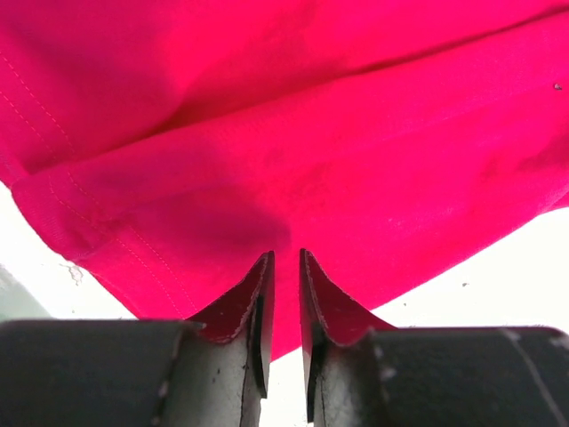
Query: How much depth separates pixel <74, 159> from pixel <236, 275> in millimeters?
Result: About 43 mm.
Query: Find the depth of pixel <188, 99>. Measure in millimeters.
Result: About 118 mm.
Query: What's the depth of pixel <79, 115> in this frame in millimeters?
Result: About 113 mm.
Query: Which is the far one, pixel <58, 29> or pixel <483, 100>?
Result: Pixel <483, 100>.
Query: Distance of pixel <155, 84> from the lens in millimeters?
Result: About 111 mm.
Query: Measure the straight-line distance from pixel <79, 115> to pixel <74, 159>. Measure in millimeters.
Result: About 15 mm.
